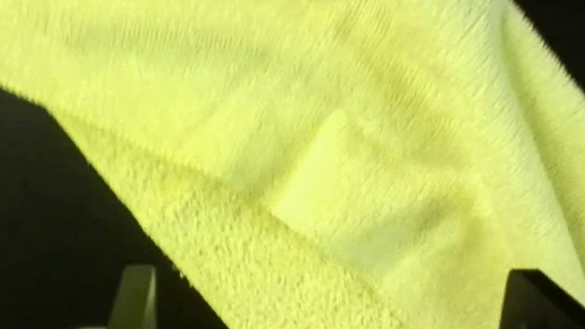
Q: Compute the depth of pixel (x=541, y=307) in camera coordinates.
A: Close to 0.148 m.
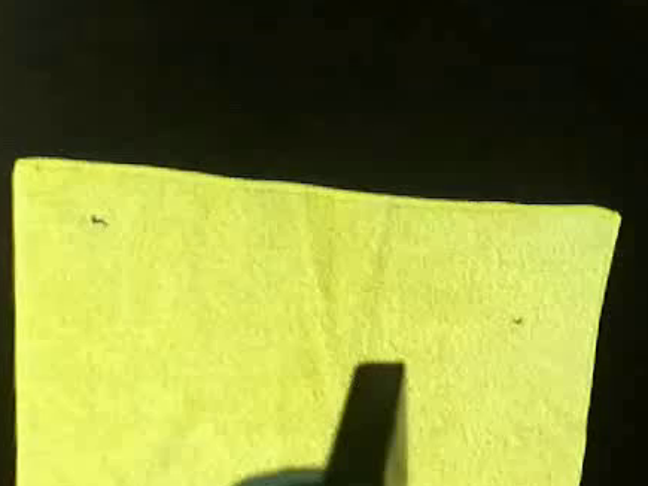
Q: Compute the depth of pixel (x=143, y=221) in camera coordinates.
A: Close to 0.661 m.
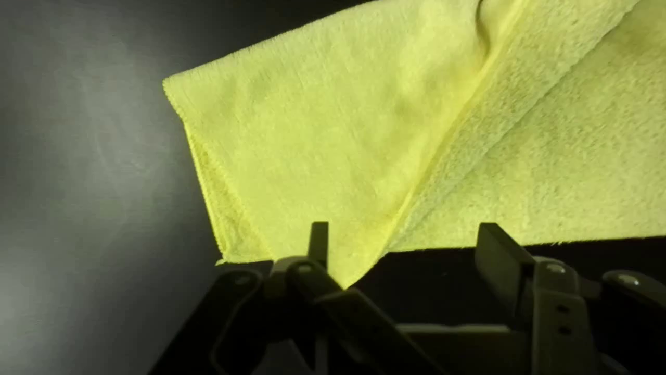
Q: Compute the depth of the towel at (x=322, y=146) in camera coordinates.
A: Close to 0.240 m.
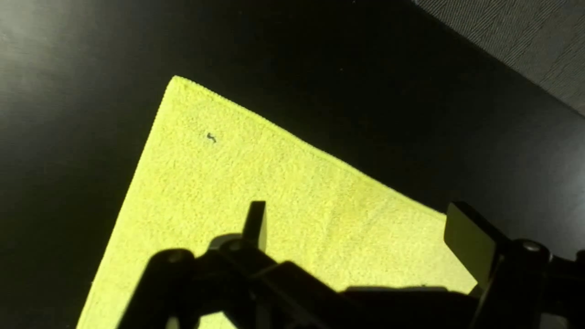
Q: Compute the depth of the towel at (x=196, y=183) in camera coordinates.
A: Close to 0.291 m.
